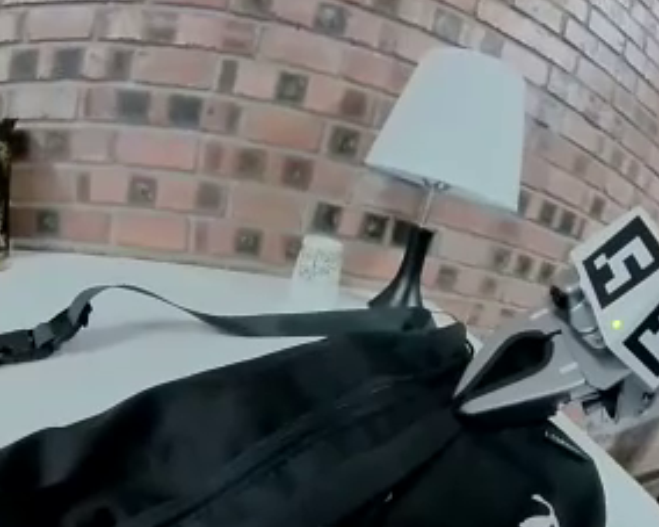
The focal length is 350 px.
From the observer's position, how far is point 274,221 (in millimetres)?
575

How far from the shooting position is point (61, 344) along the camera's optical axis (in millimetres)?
254

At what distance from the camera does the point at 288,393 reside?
168 mm

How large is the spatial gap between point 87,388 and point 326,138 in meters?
0.475

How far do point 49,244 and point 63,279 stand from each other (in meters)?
0.158

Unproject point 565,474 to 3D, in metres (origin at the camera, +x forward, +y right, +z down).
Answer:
(0.175, 0.159, 0.131)

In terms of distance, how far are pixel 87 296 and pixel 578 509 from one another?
16.01 inches

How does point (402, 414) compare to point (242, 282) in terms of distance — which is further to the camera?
point (242, 282)

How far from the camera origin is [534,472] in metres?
0.168

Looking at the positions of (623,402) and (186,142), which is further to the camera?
(186,142)

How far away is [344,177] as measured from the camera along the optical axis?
0.580 metres

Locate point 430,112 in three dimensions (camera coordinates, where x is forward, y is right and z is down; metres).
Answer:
(0.416, 0.117, -0.184)

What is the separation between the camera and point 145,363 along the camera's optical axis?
0.259m

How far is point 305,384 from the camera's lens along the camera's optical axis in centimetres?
17.7

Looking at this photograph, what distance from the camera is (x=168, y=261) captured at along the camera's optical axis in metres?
0.552

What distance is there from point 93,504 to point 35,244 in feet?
1.856

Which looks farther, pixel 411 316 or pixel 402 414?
pixel 411 316
